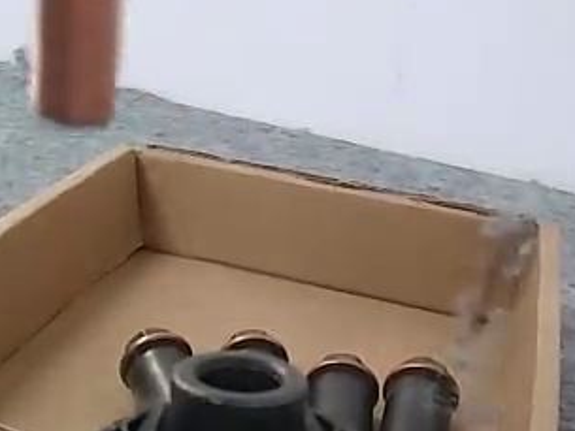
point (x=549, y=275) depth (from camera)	28.2 cm
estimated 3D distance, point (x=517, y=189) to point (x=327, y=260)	17.6 cm
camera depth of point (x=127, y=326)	30.8 cm
